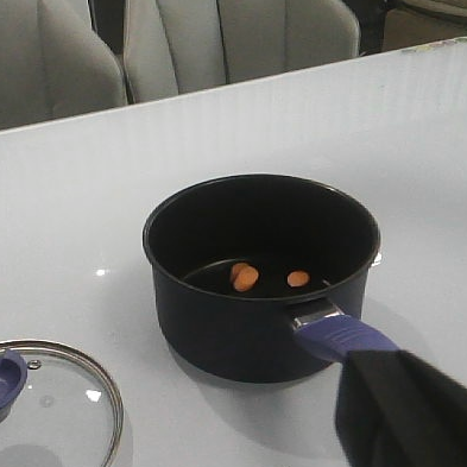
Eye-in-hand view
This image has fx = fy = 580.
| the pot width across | 15.4 cm |
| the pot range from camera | 37.4 cm |
